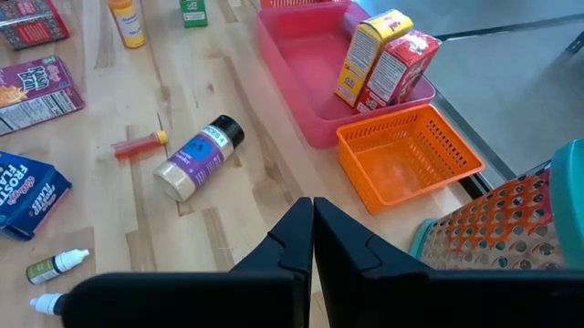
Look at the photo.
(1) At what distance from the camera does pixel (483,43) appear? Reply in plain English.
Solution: That's 228.8 cm.
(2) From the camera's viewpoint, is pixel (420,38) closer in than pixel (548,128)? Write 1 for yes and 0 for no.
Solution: 1
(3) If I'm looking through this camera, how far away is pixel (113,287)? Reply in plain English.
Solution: That's 3.5 cm.
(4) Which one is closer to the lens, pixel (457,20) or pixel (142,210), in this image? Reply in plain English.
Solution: pixel (142,210)
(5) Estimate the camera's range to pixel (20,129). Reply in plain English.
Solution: 37.6 cm.
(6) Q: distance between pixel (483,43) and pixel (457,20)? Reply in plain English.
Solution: Straight line: 30.5 cm.
